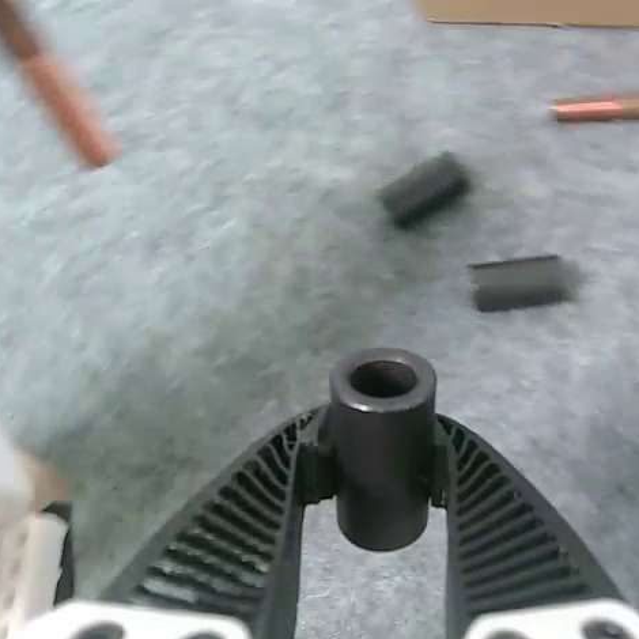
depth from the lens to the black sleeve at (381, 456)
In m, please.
about 0.111 m
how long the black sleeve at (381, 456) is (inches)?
about 1.6 in
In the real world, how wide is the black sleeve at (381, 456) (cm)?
about 2.2 cm
